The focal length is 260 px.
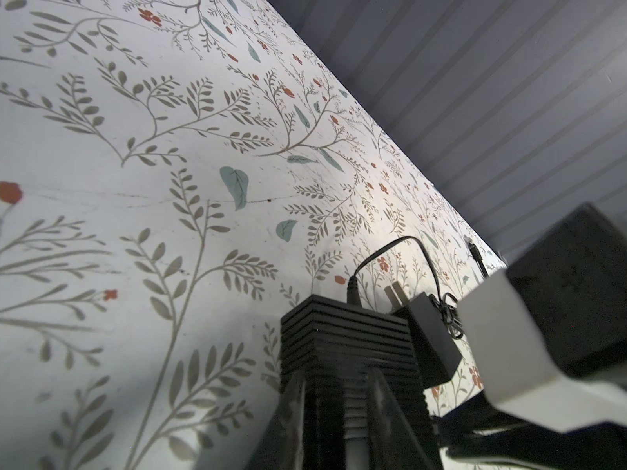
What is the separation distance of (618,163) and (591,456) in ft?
2.001

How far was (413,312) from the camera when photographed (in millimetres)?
164

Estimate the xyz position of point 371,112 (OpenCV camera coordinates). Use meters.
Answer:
(0.116, -0.226, 0.515)

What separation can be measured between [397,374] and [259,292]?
0.075 metres

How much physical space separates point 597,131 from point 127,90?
0.665m

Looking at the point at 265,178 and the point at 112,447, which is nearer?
the point at 112,447

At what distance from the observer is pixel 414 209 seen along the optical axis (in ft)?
1.178

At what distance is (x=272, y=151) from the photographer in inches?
8.30

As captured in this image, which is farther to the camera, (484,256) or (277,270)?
(484,256)

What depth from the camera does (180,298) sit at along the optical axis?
0.111 m

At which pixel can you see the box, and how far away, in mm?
(342, 338), 111 mm

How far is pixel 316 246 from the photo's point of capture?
18.2 centimetres

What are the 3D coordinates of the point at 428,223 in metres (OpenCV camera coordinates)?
(0.168, -0.015, 0.370)

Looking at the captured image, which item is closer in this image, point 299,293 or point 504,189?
point 299,293

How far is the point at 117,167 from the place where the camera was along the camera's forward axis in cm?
12.5

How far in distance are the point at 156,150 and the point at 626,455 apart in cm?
22.5

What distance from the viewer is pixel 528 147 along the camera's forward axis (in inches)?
18.32

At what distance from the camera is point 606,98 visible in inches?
15.60
